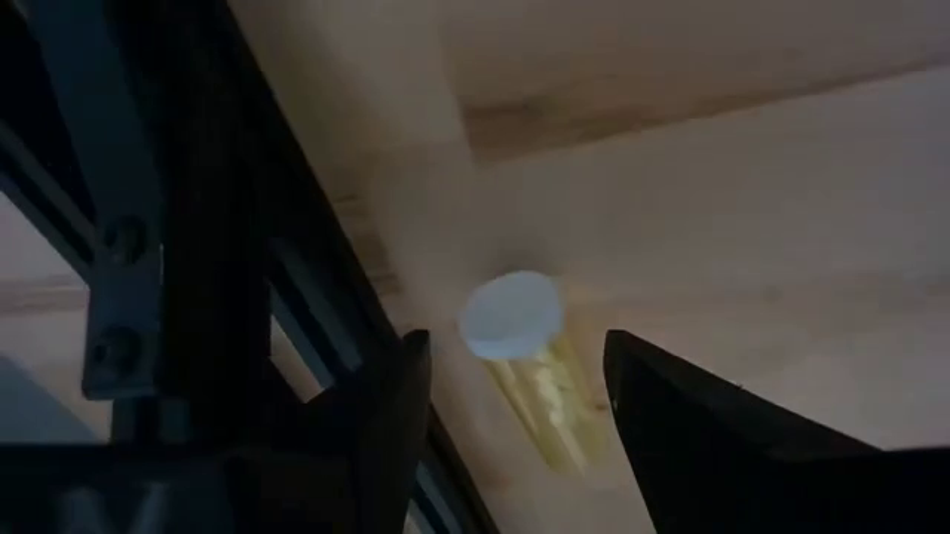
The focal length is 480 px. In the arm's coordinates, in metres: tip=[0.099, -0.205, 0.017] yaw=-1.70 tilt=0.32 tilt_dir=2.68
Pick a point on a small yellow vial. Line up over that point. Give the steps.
Small yellow vial: pixel (512, 313)
Going straight down, the gripper lands at: (526, 277)
Gap right in the picture ≈ -0.003 m
Gap up in the picture ≈ -0.006 m
Picture right, in the arm's axes = (cos(yaw), sin(yaw)) = (cos(-1.70), sin(-1.70)) = (-0.129, -0.992)
Picture up, in the arm's axes = (-sin(yaw), cos(yaw)) = (0.992, -0.129)
Move = gap right × picture right + gap up × picture up = -0.003 × (-0.129, -0.992) + (-0.006) × (0.992, -0.129) = (-0.006, 0.004) m
Goal = tip + move = (0.099, -0.205) + (-0.006, 0.004) = (0.093, -0.201) m
Length of the move = √((-0.006)² + 0.004²) = 0.007 m
Already lined up (within 0.02 m)? 0.007 < 0.02, so yes
